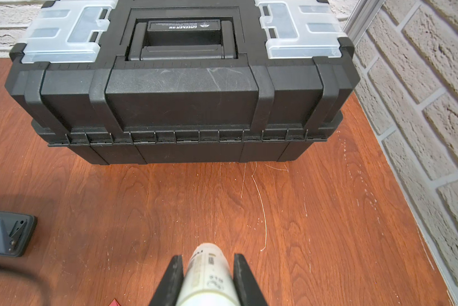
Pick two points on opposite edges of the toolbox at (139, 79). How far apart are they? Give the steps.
Physical size ≈ 38.5 cm
Opposite edges: (6, 79), (359, 79)
Size in the image = 359 - 6 = 353 px
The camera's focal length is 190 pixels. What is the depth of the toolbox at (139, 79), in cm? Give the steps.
Depth = focal length · physical size / size in the image = 190 · 38.5 / 353 = 20.7 cm
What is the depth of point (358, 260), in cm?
27.7
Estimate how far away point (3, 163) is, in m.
0.355
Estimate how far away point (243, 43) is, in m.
0.215
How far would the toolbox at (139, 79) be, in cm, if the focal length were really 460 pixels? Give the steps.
Depth = focal length · physical size / size in the image = 460 · 38.5 / 353 = 50.2 cm
